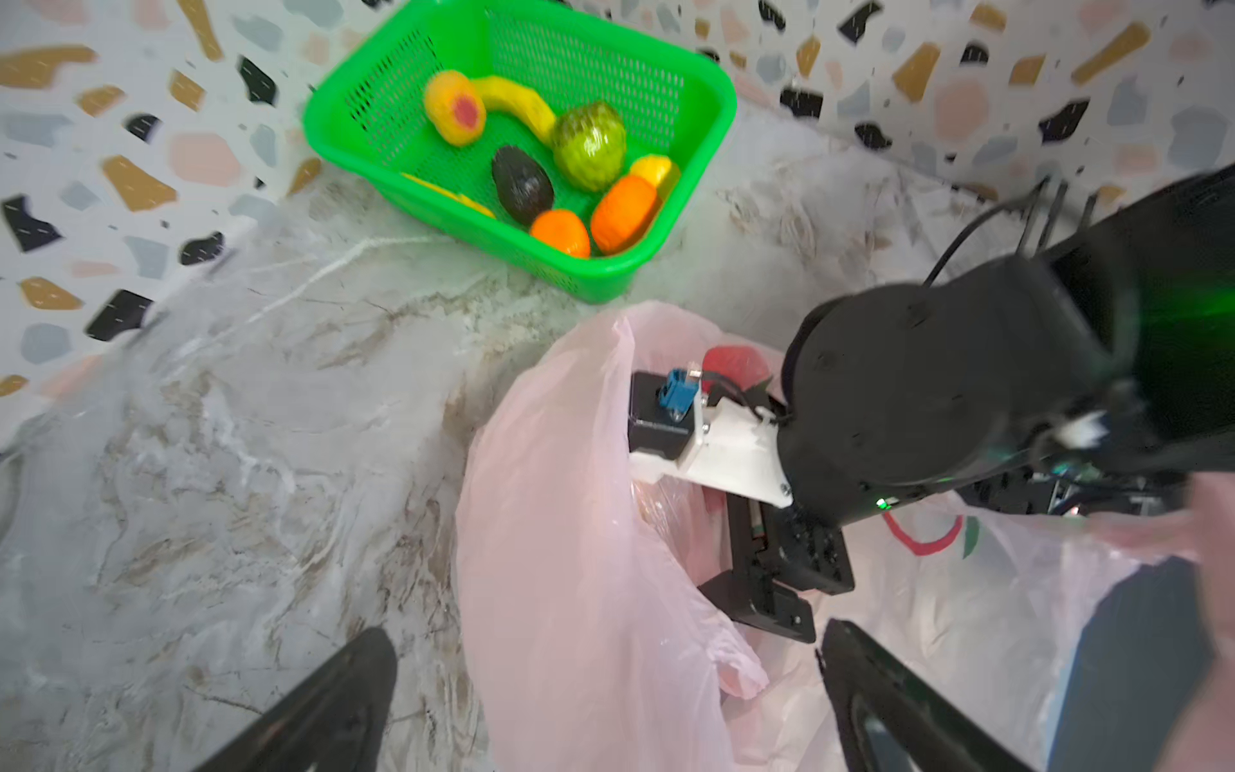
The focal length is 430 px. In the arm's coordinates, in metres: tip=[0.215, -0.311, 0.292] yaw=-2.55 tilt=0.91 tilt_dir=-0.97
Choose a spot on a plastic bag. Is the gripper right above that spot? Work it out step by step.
Plastic bag: pixel (958, 593)
Where the gripper would land: (612, 640)
Gap right in the picture ~ 0.276 m
Gap up in the picture ~ 0.028 m
Picture right, in the arm's axes = (cos(yaw), sin(yaw)) = (cos(-2.55), sin(-2.55)) = (-0.830, -0.558)
Picture up, in the arm's axes = (-sin(yaw), cos(yaw)) = (0.558, -0.830)
Move = gap right * picture right + gap up * picture up = 0.276 * (-0.830, -0.558) + 0.028 * (0.558, -0.830) = (-0.213, -0.177) m
Target = tip + move = (0.215, -0.311) + (-0.213, -0.177) = (0.002, -0.488) m
Length of the move = sqrt((-0.213)**2 + (-0.177)**2) = 0.277 m
Lined up (within 0.02 m)? 0.277 >= 0.02, so no
